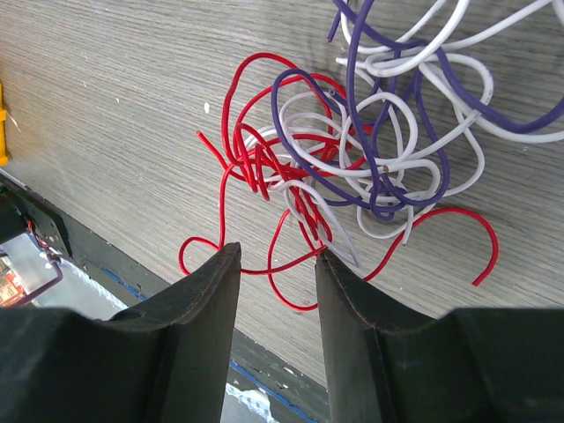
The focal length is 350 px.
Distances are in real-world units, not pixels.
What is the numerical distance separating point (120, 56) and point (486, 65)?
0.616 ft

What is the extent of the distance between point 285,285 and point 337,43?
0.475 feet

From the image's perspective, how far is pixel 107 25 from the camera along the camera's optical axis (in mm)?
190

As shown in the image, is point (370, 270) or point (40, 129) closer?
point (370, 270)

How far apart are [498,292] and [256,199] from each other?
0.12m

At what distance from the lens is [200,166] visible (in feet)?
0.68

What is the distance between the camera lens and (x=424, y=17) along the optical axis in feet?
0.33

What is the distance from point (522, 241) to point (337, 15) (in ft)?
0.34

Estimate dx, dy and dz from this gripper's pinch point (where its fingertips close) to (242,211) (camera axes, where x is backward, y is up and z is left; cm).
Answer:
(-5.7, 1.8, 2.1)

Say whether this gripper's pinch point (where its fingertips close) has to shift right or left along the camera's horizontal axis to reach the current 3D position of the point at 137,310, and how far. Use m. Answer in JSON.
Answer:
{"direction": "left", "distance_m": 0.030}

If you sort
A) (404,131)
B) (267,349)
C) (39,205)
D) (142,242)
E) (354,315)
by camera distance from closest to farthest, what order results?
(354,315) → (404,131) → (267,349) → (142,242) → (39,205)

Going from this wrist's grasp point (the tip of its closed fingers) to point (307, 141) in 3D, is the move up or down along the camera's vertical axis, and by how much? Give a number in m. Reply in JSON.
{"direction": "up", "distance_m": 0.048}

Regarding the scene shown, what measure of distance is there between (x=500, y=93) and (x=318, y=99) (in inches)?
2.44

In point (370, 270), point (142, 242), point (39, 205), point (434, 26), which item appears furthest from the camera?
point (39, 205)

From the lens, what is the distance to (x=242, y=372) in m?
0.33

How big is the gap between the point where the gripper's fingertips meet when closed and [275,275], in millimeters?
75

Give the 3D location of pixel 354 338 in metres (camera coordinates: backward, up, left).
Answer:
(-0.068, -0.025, -0.014)

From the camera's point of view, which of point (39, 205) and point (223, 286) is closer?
point (223, 286)

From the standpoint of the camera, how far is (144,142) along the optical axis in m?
0.23

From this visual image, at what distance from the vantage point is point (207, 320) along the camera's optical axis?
85 millimetres

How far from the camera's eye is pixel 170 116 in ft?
0.66

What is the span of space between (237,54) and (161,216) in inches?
6.03

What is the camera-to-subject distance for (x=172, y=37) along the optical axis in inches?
6.62

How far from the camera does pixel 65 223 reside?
40.5 centimetres

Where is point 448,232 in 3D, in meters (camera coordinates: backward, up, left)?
(-0.139, -0.008, -0.067)

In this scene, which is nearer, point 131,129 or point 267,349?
point 131,129

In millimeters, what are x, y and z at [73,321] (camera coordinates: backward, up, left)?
(-37, -12, 23)
